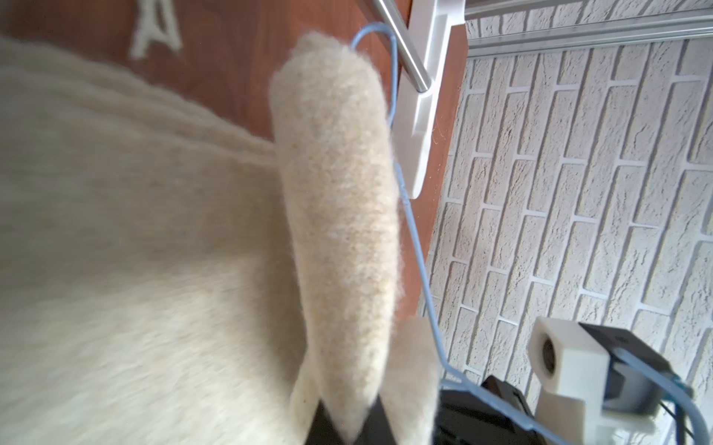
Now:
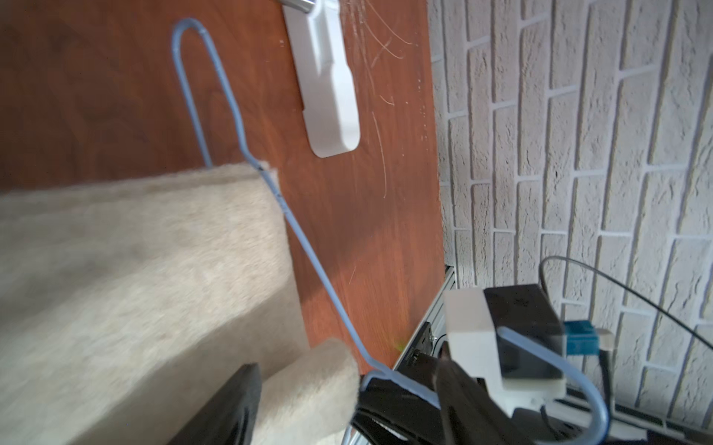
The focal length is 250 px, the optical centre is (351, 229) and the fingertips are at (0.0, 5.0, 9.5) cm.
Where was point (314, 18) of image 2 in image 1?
[422, 98]
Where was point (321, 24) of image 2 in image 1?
[425, 104]
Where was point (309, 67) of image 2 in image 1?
[406, 126]
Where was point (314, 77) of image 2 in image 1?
[408, 135]
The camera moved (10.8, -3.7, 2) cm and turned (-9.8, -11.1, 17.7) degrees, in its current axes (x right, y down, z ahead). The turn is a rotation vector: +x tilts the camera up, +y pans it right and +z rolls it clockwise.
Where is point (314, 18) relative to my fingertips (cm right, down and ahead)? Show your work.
Same point in image 1: (422, 98)
Lens distortion: small
With the camera's turn undone = (422, 98) rotated by (9.8, 11.1, -17.7) degrees = (429, -1)
Shift in x = 429 - 314 = 115 px
Pixels from centre = 429 - 351 = 78 px
Depth = (focal length * move right - pixels from centre * move ahead) / shift = (250 * 10.8 - 78 * 2) / 115 = (2700 - 156) / 115 = 2544 / 115 = 22.1 cm
Right of the camera ≈ -3.2 cm
Down from the camera ≈ -17.5 cm
From the fingertips = (right, down, depth) - fingertips = (-3.2, -17.5, 22.1) - (0.0, 5.0, 9.5) = (-3.2, -22.5, 12.6) cm
Between the fingers? no
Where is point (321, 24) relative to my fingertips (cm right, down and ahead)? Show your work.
Same point in image 1: (425, 104)
Lens distortion: small
With the camera's turn undone = (425, 104) rotated by (9.8, 11.1, -17.7) degrees = (435, 5)
Shift in x = 435 - 321 = 114 px
Pixels from centre = 435 - 351 = 84 px
Depth = (focal length * move right - pixels from centre * move ahead) / shift = (250 * 10.8 - 84 * 2) / 114 = (2700 - 168) / 114 = 2532 / 114 = 22.2 cm
Right of the camera ≈ -2.7 cm
Down from the camera ≈ -17.1 cm
From the fingertips = (right, down, depth) - fingertips = (-2.7, -17.1, 22.2) - (0.0, 5.0, 9.5) = (-2.7, -22.1, 12.7) cm
Between the fingers? no
